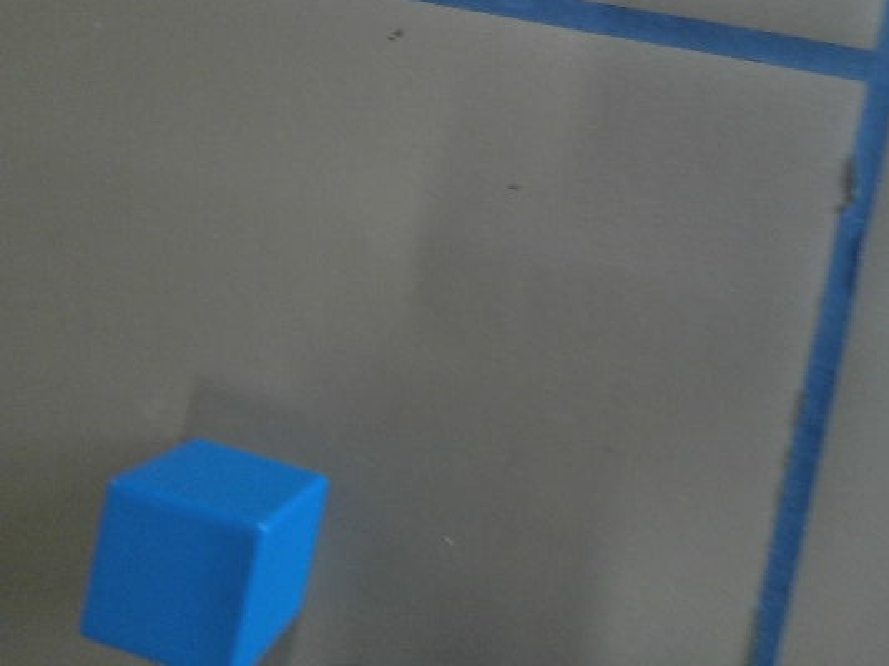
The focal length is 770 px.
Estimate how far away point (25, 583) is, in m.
0.28
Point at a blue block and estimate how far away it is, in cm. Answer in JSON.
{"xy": [208, 528], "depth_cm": 21.8}
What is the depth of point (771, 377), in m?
0.25
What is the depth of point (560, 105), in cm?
25.8
